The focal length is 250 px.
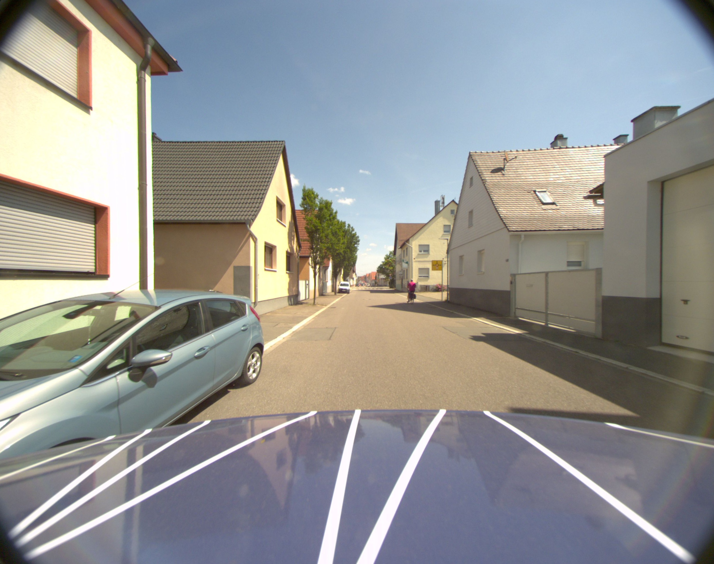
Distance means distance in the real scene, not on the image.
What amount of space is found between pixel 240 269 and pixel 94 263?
598 centimetres

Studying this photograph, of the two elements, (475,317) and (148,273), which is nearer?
(148,273)

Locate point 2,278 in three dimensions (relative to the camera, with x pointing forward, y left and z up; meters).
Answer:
(3.32, 4.72, 0.08)

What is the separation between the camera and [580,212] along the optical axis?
11.4 metres

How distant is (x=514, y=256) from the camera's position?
10901 mm

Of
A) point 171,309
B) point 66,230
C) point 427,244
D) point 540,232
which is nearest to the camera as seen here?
point 171,309

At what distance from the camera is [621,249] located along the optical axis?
609 cm

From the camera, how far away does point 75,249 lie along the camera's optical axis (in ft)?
13.6

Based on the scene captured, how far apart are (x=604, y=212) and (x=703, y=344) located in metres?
3.64

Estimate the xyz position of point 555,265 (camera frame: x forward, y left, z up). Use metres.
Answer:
(10.74, -8.44, 0.82)

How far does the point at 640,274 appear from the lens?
222 inches

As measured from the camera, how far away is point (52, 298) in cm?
370

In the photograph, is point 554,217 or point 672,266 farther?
point 554,217

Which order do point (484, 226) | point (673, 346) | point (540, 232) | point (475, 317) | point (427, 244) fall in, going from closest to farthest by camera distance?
point (673, 346)
point (540, 232)
point (475, 317)
point (484, 226)
point (427, 244)

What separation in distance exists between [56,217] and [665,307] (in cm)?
1158

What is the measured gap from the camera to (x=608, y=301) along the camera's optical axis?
251 inches

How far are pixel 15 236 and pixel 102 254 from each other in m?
0.99

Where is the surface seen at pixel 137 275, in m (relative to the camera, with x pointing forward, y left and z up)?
(4.92, 4.34, 0.18)

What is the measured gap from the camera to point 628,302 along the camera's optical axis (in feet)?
19.4

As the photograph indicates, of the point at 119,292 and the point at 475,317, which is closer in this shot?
the point at 119,292

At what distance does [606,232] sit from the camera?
20.9ft

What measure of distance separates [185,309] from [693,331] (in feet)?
29.5

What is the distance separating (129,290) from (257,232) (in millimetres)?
6664
